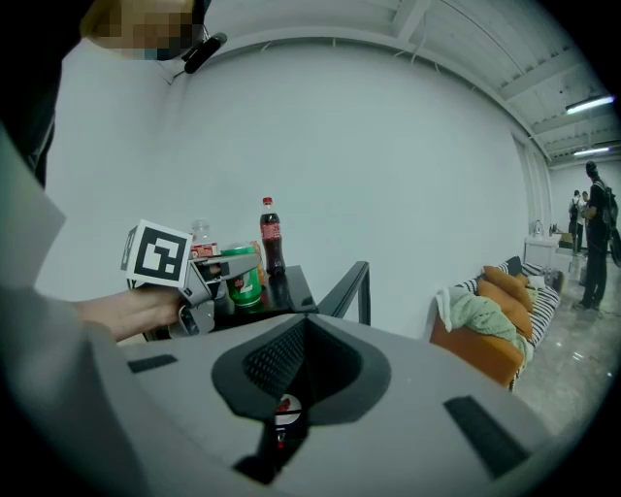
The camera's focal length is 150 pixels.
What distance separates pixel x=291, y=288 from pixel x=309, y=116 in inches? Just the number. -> 36.5
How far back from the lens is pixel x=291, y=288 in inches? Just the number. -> 12.0
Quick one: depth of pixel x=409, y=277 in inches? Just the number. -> 31.1
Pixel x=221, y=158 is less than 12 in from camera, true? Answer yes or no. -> No
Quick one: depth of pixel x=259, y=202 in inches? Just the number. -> 28.9
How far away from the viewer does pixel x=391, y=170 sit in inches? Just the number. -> 29.0
